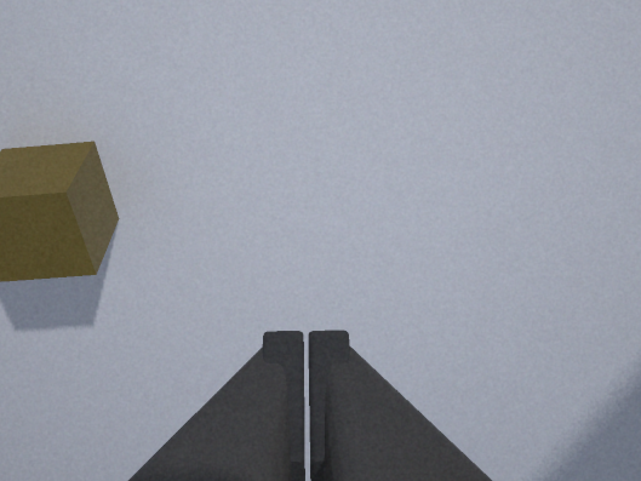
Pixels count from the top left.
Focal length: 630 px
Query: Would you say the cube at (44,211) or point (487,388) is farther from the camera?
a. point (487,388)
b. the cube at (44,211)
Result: a
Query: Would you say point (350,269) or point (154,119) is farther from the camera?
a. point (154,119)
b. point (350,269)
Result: b
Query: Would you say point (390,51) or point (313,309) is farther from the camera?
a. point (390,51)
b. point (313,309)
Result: b
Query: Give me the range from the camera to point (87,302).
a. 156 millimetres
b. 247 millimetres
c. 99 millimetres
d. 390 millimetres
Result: b
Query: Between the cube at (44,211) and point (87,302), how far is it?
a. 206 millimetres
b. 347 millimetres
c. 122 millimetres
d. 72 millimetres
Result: d
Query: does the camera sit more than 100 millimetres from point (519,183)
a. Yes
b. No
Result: a
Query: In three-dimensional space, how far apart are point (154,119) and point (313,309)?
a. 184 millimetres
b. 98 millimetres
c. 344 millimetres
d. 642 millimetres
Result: b
